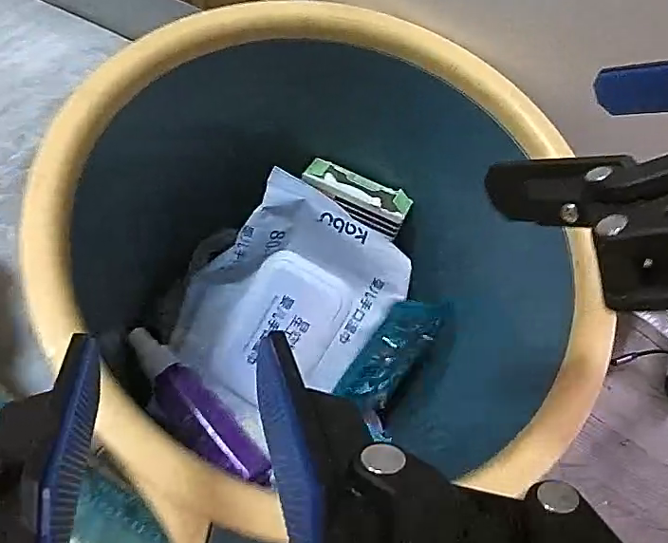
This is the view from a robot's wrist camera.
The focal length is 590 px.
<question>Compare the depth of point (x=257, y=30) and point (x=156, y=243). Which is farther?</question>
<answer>point (x=156, y=243)</answer>
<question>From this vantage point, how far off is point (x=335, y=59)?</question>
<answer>around 12.0 inches</answer>
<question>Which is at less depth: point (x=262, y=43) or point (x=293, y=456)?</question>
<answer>point (x=293, y=456)</answer>
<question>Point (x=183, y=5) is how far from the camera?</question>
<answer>around 20.0 inches</answer>
